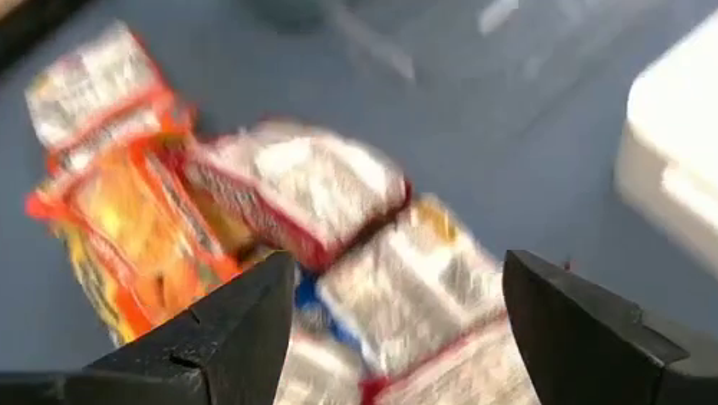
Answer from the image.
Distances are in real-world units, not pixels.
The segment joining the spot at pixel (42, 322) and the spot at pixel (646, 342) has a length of 43.4 cm.
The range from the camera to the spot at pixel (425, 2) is 40.5 cm.
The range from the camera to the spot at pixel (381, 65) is 39.0 cm.
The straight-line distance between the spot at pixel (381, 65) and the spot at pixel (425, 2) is 7.4 cm.
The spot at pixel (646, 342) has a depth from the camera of 6.5 cm.
